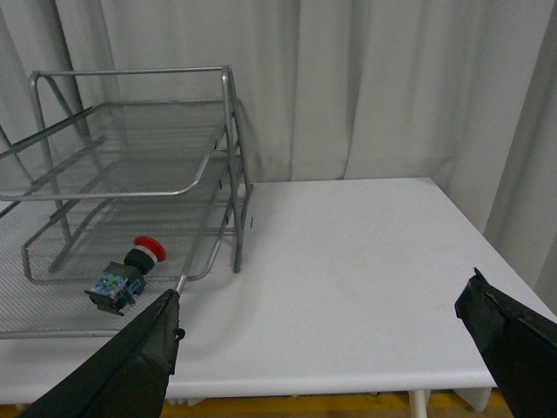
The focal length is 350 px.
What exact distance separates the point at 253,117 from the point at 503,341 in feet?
2.061

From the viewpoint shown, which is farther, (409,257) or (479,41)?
(479,41)

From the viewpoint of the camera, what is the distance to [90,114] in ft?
2.021

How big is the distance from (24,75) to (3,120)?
4.43 inches

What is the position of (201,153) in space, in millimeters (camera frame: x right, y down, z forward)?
(-101, -78, 454)

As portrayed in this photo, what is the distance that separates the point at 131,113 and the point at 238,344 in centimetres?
48.9

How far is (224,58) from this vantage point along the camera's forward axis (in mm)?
610

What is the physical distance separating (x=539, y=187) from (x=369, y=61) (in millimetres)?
416

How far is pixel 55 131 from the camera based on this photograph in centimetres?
51.2

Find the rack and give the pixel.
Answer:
[130,179]

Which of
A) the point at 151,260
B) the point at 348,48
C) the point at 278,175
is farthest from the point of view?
the point at 278,175

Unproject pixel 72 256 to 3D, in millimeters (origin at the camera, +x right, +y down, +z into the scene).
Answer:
(-329, 69, 548)

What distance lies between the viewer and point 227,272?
20.29 inches

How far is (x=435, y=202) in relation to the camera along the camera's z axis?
26.25 inches

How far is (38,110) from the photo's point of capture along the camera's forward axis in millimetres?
539

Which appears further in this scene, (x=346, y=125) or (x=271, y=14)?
(x=346, y=125)

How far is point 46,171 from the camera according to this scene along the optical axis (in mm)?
471

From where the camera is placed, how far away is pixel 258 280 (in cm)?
49.7
